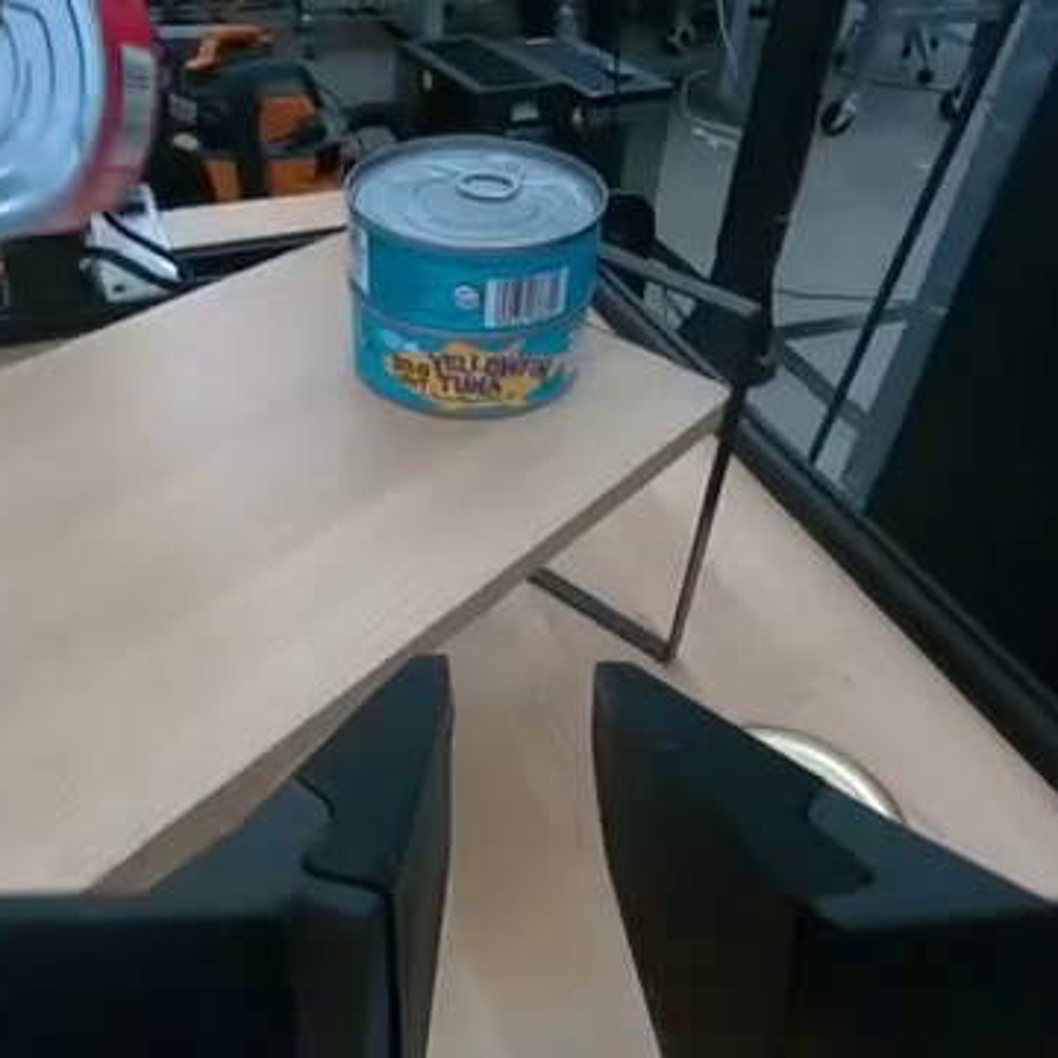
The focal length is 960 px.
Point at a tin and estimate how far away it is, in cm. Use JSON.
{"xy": [474, 207], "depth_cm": 31.1}
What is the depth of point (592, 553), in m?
0.486
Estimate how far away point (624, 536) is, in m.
0.496
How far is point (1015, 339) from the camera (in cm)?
131.8
